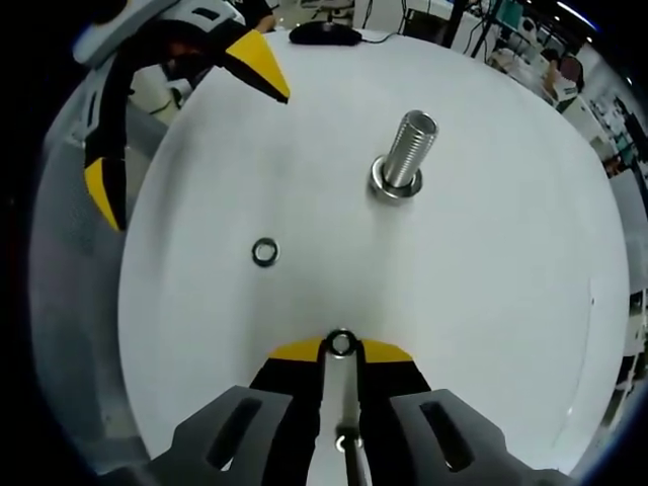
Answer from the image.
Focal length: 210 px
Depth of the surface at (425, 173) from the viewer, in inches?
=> ~5.9 inches
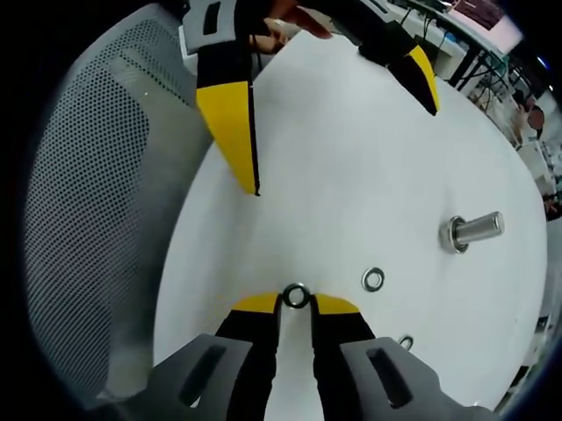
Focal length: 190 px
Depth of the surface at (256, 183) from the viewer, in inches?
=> ~3.0 inches
